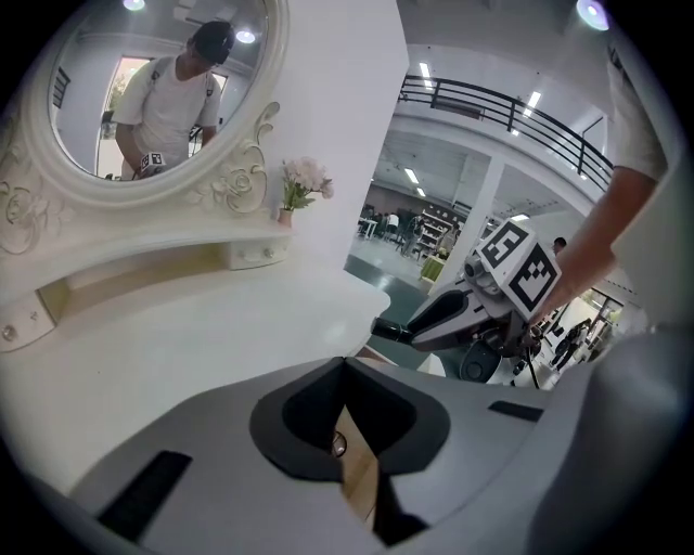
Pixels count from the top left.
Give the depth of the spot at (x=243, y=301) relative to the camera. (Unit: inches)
approximately 10.6 in

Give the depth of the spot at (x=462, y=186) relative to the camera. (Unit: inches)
approximately 125.2 in

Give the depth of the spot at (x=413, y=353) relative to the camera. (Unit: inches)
approximately 50.7 in

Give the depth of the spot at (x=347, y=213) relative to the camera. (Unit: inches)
approximately 33.7 in

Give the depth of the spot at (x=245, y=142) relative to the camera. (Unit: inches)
approximately 11.1 in

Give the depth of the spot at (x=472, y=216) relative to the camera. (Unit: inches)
approximately 75.8 in

